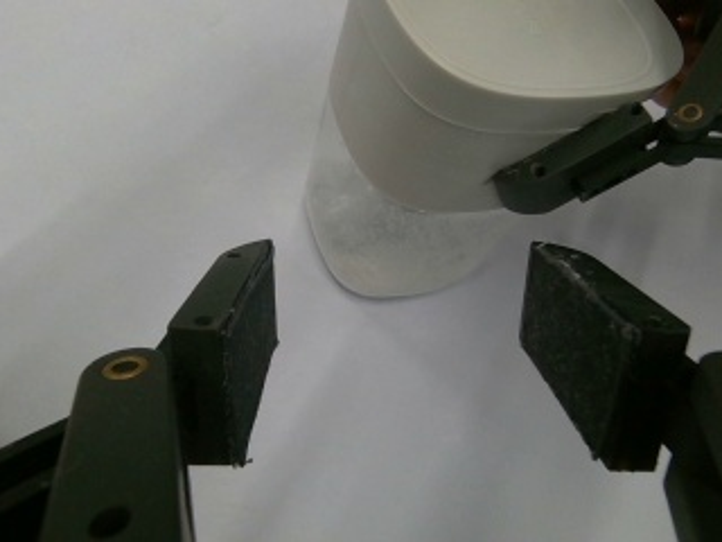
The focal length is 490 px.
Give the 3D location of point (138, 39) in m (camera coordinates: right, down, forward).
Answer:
(-0.112, -0.116, 0.243)

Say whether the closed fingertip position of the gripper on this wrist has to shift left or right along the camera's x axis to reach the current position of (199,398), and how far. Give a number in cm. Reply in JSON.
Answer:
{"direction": "left", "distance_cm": 3.2}

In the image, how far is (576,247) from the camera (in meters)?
0.249

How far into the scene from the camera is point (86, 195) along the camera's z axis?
0.650ft

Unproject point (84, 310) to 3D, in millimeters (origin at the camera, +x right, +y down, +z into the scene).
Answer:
(-102, 15, 177)

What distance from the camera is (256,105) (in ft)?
0.791

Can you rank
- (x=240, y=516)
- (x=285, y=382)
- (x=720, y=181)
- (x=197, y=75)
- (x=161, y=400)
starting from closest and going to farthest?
(x=161, y=400)
(x=240, y=516)
(x=285, y=382)
(x=197, y=75)
(x=720, y=181)

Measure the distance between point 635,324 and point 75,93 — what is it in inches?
9.54

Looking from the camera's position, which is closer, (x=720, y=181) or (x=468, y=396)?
(x=468, y=396)

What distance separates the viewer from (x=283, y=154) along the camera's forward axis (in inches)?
9.09

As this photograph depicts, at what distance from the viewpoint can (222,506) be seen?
0.520 ft

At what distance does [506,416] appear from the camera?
0.197m

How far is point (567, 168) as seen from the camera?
0.142 meters

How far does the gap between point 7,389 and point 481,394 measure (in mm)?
171

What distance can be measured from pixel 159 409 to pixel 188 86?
8.43 inches

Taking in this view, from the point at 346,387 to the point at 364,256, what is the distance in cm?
5.9

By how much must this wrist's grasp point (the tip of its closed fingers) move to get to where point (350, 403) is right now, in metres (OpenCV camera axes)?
(-0.012, 0.048, 0.073)

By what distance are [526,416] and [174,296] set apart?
14.8 cm

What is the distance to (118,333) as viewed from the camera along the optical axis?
0.578ft

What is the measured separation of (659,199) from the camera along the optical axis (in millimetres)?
279

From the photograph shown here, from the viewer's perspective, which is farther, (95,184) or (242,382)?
(95,184)

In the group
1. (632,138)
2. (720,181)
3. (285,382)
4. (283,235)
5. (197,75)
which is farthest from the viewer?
(720,181)

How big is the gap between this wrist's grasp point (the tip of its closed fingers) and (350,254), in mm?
104

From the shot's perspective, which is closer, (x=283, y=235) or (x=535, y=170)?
(x=535, y=170)

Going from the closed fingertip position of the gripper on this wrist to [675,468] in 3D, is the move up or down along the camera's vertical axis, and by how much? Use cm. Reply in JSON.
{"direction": "down", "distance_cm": 2.7}

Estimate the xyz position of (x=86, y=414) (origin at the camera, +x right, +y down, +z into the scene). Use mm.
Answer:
(-34, 18, 60)

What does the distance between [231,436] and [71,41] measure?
9.45 inches
